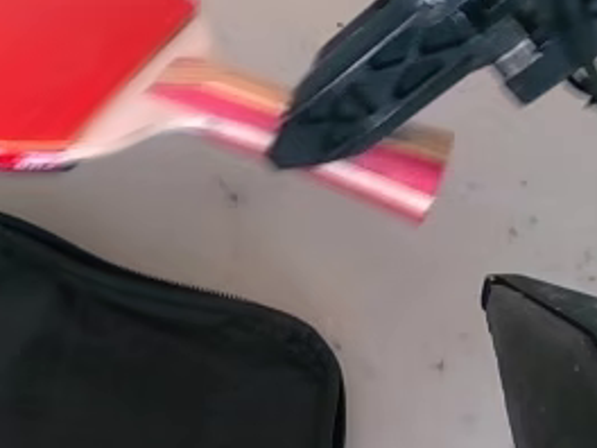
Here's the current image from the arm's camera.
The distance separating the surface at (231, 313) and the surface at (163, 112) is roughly 0.079 metres.
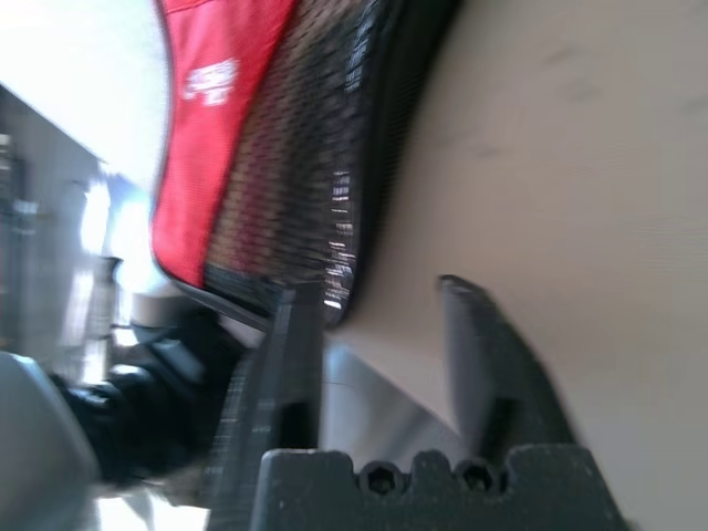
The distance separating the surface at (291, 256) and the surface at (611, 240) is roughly 0.104 metres.
